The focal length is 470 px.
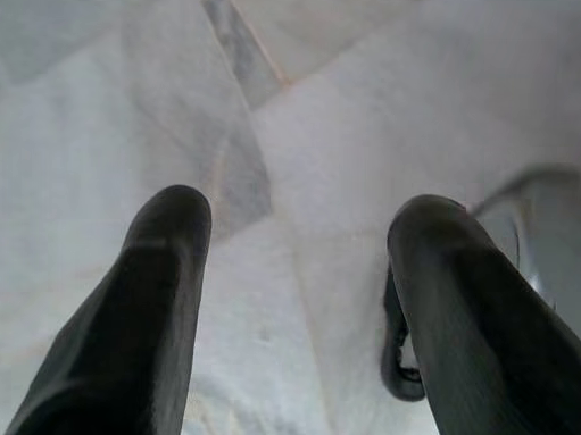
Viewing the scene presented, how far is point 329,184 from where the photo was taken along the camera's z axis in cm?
59.5

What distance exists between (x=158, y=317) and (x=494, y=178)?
58.7cm

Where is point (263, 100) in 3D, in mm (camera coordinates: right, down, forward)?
(-36, -154, 601)

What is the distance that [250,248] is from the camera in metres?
0.601

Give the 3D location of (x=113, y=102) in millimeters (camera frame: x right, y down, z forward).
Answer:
(-243, -158, 618)

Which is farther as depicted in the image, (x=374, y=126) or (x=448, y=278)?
(x=374, y=126)

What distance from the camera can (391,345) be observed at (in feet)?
1.930

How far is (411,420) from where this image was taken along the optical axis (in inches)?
23.27

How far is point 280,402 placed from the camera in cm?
60.3

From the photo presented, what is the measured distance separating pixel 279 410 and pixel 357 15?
1.708 feet

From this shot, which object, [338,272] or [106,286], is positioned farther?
[338,272]

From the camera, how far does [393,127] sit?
1.936 feet

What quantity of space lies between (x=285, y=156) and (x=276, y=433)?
0.358m

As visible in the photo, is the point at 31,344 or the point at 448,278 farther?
the point at 31,344

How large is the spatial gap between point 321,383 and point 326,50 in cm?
42.8

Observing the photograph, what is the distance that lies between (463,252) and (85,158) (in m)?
0.633

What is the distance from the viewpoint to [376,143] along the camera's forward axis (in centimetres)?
59.1

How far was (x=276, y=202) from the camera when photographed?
0.599m

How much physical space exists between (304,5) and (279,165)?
0.214 meters

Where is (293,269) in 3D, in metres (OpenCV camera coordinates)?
(0.004, 0.066, 0.598)

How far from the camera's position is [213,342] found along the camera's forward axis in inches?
23.89
